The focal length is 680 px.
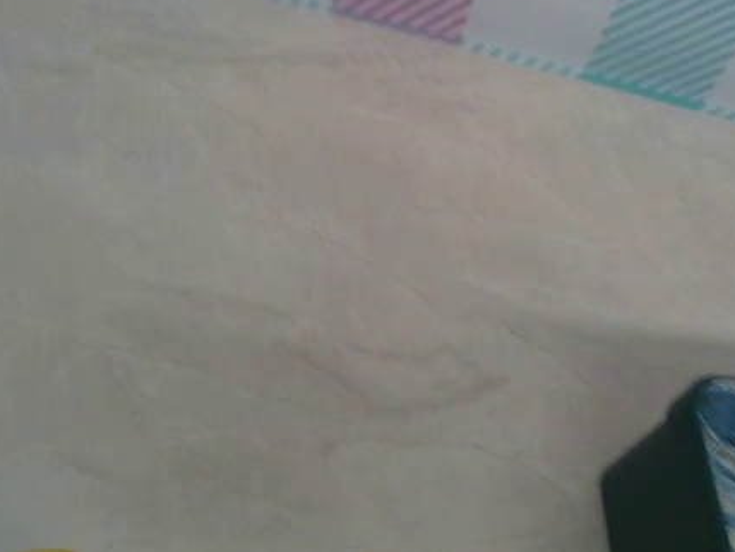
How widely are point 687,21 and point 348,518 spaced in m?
0.37

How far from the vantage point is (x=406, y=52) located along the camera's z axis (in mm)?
427

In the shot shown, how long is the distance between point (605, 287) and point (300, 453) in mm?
177

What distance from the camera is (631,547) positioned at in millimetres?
233

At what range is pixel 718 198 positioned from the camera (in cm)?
39.2

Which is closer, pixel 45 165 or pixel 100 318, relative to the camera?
pixel 100 318

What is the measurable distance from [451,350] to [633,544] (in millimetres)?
110

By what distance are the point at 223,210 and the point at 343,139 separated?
0.267 ft

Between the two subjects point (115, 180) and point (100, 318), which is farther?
point (115, 180)

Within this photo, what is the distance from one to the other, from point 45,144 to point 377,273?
6.73 inches

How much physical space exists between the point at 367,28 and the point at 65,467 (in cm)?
31.4

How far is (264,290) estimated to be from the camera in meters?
0.30

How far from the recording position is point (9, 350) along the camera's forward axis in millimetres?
270

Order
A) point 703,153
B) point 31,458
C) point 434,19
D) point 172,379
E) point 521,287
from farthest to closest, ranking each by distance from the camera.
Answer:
1. point 434,19
2. point 703,153
3. point 521,287
4. point 172,379
5. point 31,458

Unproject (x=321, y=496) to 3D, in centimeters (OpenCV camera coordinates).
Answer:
(-1.7, 8.3, 25.0)

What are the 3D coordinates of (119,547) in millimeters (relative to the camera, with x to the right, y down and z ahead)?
(-85, 93, 230)

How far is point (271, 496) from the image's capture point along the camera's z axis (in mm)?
248

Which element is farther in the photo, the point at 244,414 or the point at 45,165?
the point at 45,165

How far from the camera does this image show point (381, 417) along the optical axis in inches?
10.78

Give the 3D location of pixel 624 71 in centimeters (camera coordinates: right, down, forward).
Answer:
(17.3, -13.8, 45.1)

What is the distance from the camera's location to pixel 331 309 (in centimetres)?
30.3

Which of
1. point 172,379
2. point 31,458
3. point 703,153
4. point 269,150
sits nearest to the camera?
point 31,458

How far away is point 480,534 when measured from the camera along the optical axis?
0.817 ft
